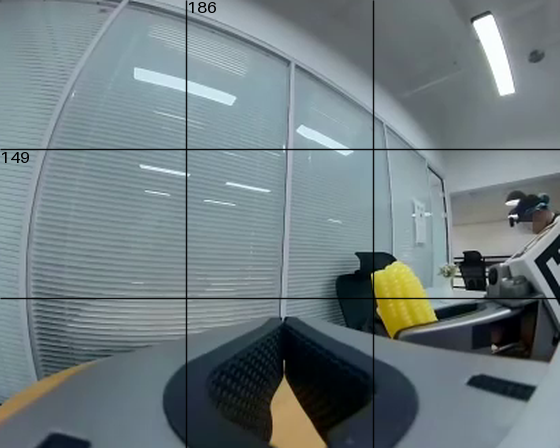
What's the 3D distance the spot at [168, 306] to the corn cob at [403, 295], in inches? 32.1 inches
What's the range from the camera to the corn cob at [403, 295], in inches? 6.4 inches
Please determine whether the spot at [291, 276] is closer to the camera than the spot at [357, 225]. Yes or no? Yes
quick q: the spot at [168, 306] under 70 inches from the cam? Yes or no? Yes
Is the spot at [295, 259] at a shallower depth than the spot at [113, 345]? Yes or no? No
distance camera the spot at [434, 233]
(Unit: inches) 90.1 inches
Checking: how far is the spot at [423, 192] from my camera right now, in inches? 84.2 inches
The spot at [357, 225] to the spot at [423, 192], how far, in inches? 57.7 inches
